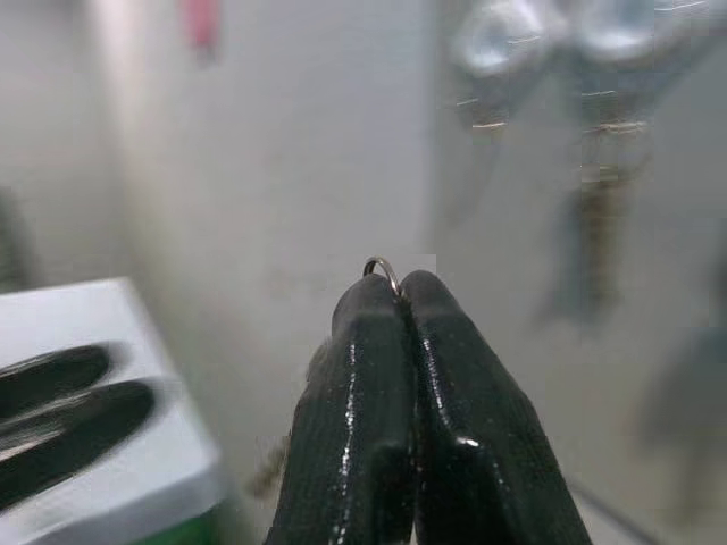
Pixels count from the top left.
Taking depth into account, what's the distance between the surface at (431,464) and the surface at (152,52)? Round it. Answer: 102 cm
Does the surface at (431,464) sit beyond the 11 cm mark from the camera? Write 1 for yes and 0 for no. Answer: 0
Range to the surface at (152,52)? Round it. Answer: 88 cm
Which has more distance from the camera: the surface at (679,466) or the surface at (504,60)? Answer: The surface at (504,60)
